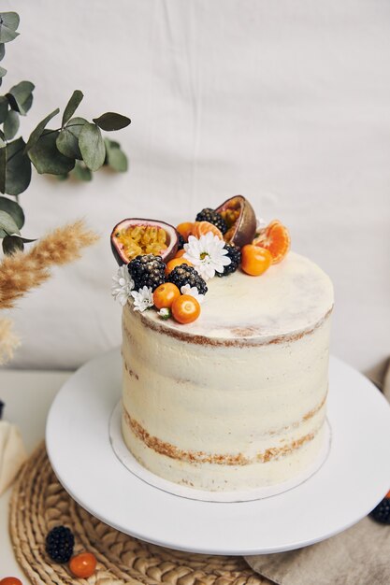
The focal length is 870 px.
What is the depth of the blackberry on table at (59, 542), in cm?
64.5
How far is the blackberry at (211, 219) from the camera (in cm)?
67.8
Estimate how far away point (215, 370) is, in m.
0.619
